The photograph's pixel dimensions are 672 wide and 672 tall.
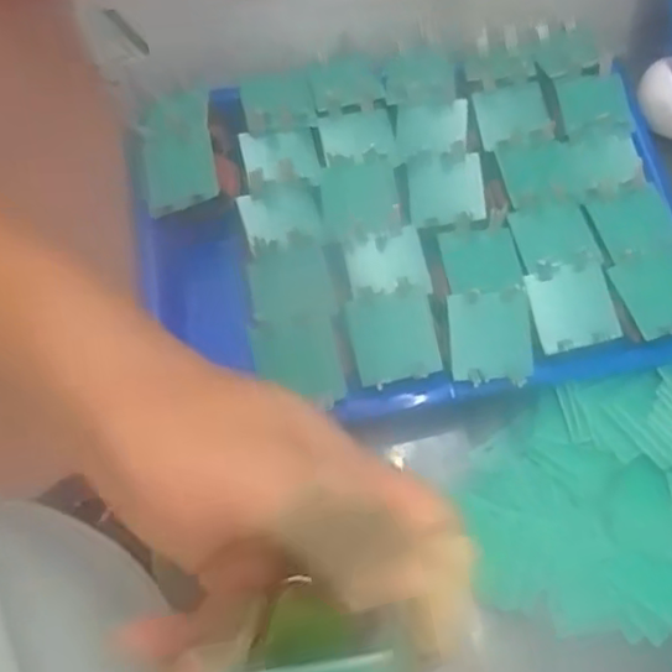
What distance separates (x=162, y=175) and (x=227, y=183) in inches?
1.59

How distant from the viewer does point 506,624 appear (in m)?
0.415

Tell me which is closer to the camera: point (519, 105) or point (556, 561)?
point (556, 561)

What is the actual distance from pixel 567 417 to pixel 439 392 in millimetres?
73

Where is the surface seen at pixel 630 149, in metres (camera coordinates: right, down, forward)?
(0.187, -0.118, 0.478)

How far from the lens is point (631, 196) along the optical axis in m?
0.462

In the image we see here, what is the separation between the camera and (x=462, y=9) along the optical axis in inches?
20.42

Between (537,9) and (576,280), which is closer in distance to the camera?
(576,280)

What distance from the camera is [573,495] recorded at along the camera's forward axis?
42.9 cm

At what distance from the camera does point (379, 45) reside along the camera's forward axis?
1.761ft

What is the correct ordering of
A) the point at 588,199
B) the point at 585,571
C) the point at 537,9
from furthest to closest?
the point at 537,9
the point at 588,199
the point at 585,571

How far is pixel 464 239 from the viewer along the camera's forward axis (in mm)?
463

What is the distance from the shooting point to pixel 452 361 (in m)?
0.432

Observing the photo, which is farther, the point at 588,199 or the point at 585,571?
the point at 588,199

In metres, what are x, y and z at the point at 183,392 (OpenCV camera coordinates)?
(-0.045, 0.017, 0.252)

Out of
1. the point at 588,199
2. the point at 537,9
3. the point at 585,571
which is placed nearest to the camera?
the point at 585,571

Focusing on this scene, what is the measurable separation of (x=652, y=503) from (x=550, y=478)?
5.6 centimetres

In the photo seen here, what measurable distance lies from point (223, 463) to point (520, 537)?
0.789 feet

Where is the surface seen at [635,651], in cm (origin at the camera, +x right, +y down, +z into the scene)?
(15.4, 16.0, 40.1)

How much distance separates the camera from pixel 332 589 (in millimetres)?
226

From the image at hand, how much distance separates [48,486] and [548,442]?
10.08 inches

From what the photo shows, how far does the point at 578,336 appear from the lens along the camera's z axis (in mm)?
434

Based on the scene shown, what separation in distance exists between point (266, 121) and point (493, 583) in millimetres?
304
